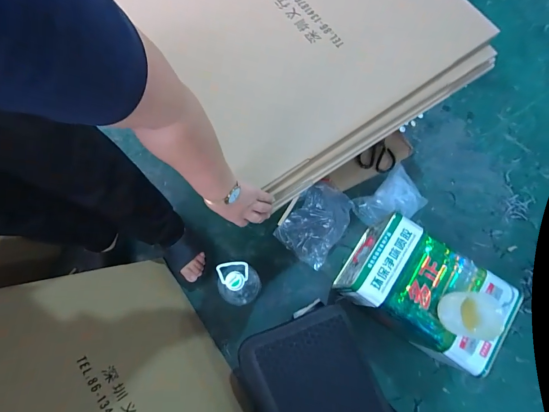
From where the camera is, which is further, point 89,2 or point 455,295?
point 455,295

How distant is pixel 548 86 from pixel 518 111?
16.3 centimetres

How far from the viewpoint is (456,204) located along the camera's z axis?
101.3 cm

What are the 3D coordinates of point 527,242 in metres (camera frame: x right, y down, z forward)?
(0.819, 0.119, 0.977)

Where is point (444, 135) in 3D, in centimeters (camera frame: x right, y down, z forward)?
(61.1, -25.3, 108.6)

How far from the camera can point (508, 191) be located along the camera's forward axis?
1.018 meters

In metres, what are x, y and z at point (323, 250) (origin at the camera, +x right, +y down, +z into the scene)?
(0.161, 0.146, 0.982)

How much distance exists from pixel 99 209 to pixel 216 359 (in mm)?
512

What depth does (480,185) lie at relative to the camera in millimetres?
1015

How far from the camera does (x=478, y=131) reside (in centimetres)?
107.1

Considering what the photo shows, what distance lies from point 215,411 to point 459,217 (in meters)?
0.924

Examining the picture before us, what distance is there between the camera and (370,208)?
37.46 inches

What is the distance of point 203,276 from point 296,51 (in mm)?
690

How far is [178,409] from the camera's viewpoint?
651mm

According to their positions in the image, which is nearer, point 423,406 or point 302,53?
point 302,53

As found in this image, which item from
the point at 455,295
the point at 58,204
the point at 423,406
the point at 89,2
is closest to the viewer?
the point at 89,2

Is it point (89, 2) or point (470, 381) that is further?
point (470, 381)

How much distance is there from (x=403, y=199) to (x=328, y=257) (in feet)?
0.981

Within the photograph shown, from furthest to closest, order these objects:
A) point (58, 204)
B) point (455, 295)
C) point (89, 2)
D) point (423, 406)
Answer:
point (423, 406) > point (455, 295) > point (58, 204) > point (89, 2)

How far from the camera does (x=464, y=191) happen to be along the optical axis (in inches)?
40.15

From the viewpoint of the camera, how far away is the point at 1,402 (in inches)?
16.93

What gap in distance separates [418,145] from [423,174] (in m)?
0.108

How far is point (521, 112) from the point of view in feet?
3.557
